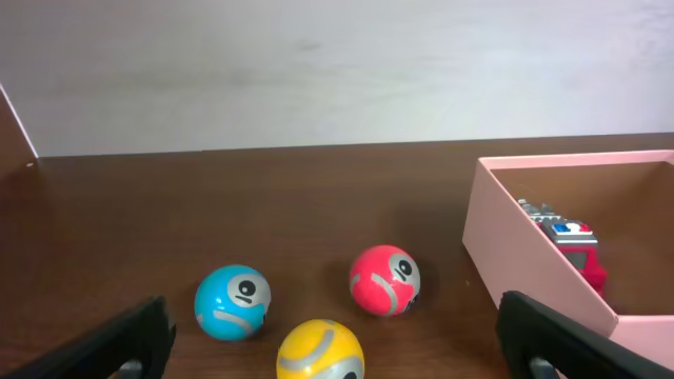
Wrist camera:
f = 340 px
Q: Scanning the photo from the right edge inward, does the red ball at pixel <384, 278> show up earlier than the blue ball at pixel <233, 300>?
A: yes
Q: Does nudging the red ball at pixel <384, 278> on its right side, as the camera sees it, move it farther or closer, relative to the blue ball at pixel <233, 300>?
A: closer
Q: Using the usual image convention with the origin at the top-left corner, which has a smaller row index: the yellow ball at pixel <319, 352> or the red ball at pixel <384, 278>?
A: the red ball
